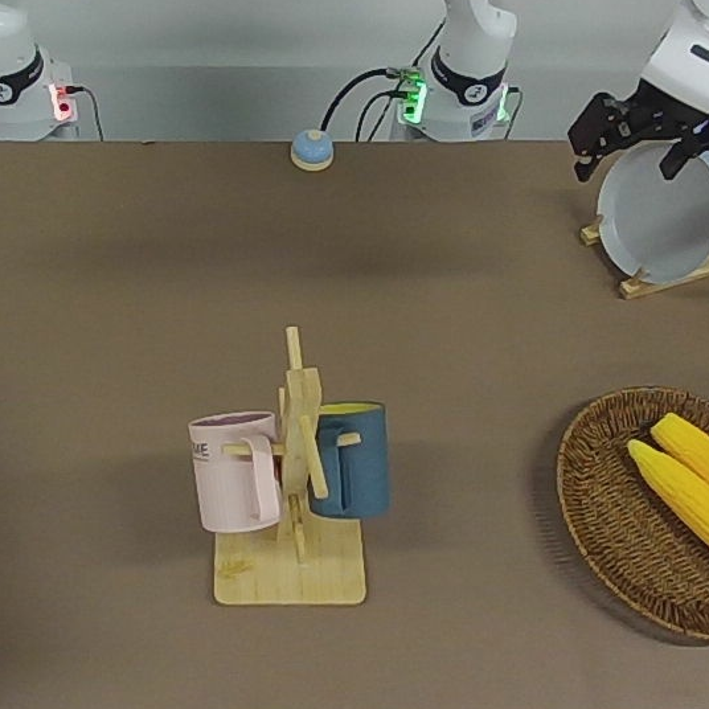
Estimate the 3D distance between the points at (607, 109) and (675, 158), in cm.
13.3
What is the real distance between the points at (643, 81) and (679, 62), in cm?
9.0
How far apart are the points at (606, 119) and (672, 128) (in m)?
0.075
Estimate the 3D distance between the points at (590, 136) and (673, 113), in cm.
7.3
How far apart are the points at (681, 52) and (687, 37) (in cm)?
1.4
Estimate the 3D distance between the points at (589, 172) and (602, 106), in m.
0.086
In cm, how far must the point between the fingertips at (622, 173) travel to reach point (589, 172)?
5.0
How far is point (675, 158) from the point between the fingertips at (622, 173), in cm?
5.0
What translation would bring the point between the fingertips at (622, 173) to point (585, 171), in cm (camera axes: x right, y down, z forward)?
-4.7, 0.0, -2.0
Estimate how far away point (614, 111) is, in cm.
73.6
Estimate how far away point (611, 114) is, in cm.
73.6
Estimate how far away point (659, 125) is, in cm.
74.4
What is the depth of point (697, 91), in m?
0.634
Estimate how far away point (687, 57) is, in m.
0.639
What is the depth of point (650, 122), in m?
0.751
